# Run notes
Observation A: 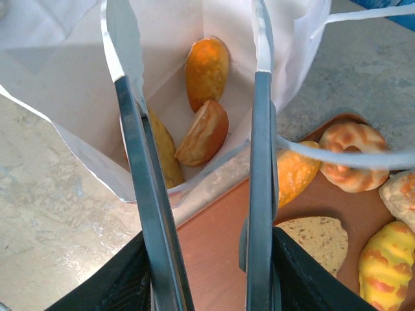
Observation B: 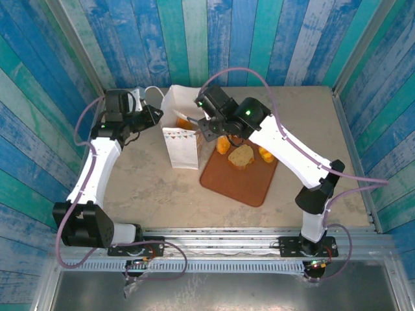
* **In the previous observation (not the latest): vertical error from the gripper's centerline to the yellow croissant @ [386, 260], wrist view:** 0.195 meters down
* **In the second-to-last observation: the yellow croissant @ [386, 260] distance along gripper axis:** 0.155 meters
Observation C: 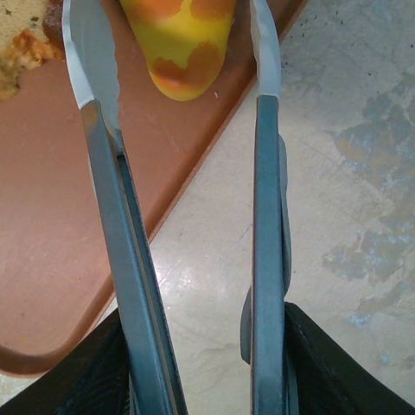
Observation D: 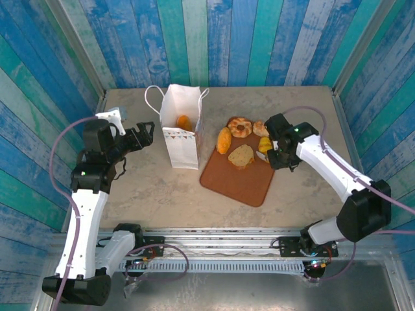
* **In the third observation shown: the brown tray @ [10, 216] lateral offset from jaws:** 0.117 meters left
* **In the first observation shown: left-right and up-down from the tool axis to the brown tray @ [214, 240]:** 0.005 meters right and 0.203 meters down
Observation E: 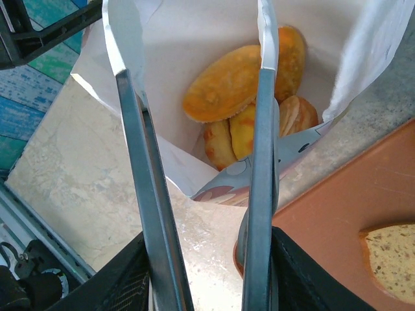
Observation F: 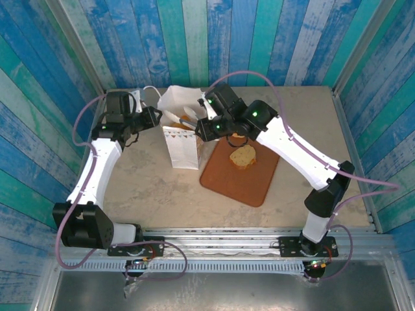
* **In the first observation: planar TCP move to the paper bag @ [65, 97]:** 0.117 meters left and 0.020 meters up
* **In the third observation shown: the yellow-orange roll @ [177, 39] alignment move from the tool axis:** 0.014 meters left and 0.069 meters up
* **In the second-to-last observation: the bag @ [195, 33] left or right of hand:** left
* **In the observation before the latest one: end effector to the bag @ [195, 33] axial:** 0.215 meters
